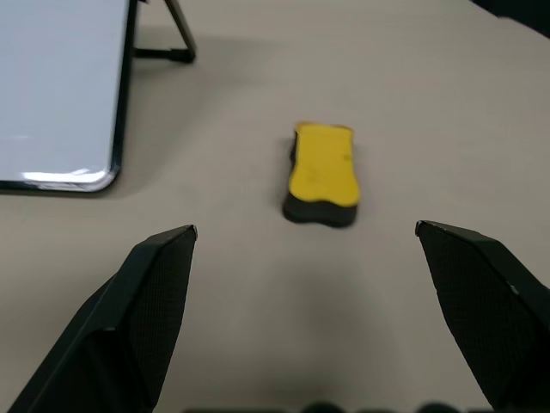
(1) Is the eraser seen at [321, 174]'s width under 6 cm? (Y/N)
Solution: Y
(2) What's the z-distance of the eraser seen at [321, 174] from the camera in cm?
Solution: 17.9 cm
